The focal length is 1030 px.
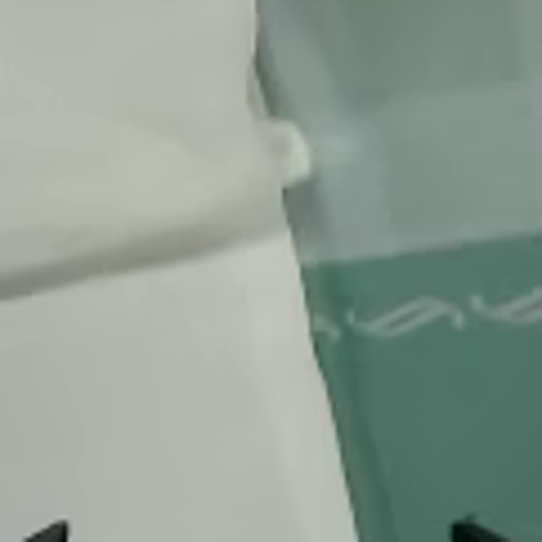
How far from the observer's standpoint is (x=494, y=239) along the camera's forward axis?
0.869 feet

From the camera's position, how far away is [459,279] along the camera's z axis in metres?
0.271

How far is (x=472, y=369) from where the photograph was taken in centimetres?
27.5

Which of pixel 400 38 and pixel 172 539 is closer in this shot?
pixel 400 38

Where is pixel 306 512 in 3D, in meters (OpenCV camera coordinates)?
(0.011, 0.073, 0.307)

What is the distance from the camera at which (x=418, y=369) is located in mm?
282

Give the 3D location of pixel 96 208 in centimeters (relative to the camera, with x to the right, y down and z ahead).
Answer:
(-5.2, -1.9, 31.0)

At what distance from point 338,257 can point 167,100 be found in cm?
6.5

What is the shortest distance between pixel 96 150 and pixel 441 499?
0.468ft

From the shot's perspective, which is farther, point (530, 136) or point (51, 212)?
point (51, 212)

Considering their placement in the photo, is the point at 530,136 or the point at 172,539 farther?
the point at 172,539

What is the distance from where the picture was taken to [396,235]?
10.83 inches

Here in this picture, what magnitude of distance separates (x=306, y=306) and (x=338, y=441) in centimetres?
4.1

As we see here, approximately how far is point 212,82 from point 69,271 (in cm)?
7.7

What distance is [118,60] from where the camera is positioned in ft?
0.969

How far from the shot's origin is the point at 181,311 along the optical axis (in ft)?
1.007

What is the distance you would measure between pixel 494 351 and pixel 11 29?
0.548 ft

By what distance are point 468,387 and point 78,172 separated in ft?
0.429

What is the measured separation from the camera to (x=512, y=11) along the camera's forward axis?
9.89 inches

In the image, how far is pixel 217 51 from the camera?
0.930 feet

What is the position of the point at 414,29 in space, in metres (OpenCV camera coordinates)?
(0.035, -0.060, 0.261)
